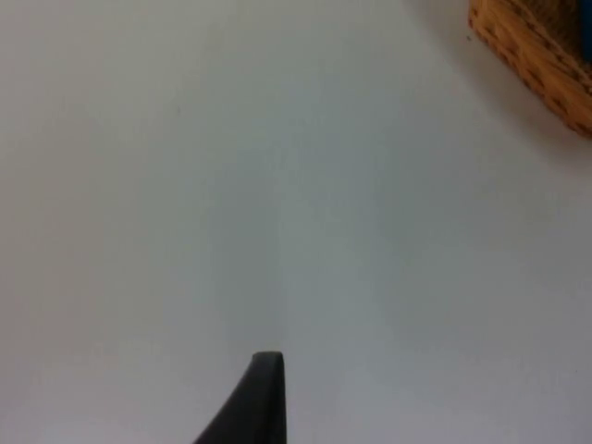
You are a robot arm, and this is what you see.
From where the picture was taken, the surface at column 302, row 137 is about 0.380 metres away.
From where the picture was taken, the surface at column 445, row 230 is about 0.375 metres away.
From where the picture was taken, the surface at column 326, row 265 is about 0.360 metres away.
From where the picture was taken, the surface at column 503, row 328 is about 0.362 metres away.
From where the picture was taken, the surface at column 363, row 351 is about 0.348 metres away.
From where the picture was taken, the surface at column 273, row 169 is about 0.372 metres away.
